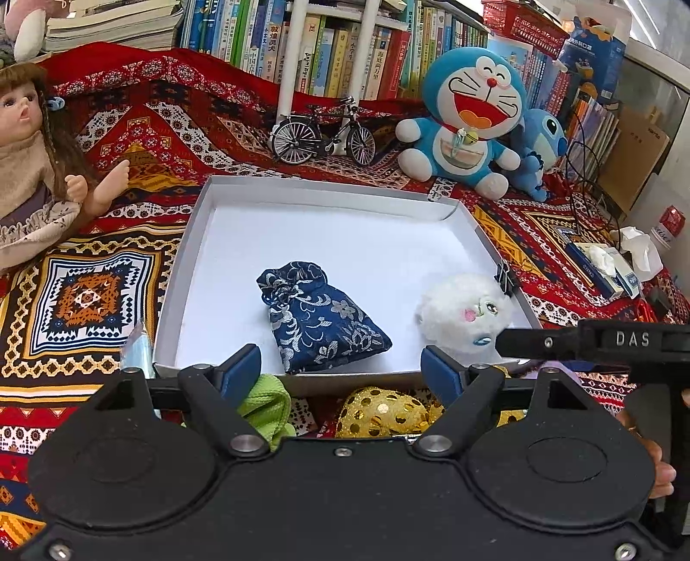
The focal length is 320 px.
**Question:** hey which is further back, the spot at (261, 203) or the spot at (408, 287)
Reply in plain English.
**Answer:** Checking the spot at (261, 203) against the spot at (408, 287), the farther from the camera turns out to be the spot at (261, 203).

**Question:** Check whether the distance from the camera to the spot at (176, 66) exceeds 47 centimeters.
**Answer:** No.

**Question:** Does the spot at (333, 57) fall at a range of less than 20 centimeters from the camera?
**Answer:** No.

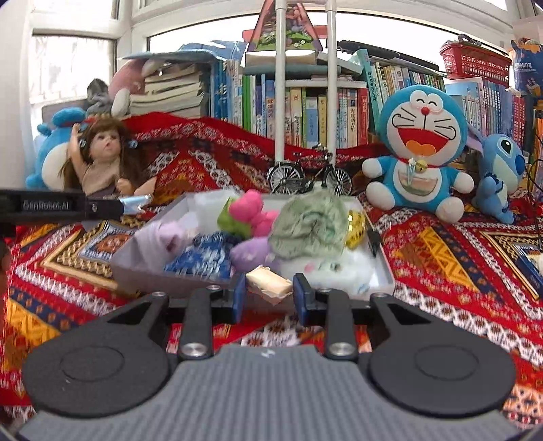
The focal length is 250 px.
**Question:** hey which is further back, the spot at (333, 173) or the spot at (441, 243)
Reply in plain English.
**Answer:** Checking the spot at (333, 173) against the spot at (441, 243), the farther from the camera turns out to be the spot at (333, 173).

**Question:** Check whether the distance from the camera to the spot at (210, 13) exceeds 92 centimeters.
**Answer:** No.

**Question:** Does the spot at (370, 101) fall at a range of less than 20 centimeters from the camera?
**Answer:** No.

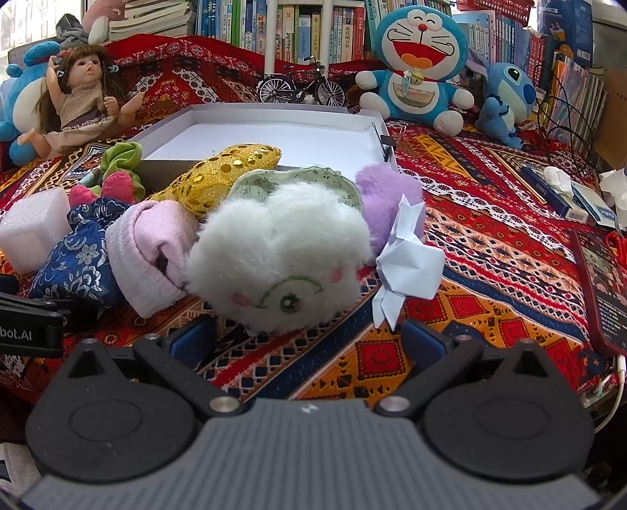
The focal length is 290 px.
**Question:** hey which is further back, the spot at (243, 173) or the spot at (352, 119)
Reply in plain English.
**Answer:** Checking the spot at (243, 173) against the spot at (352, 119), the farther from the camera turns out to be the spot at (352, 119).

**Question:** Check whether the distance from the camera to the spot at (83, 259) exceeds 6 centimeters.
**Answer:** Yes.

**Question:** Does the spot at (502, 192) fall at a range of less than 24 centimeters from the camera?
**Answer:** No.

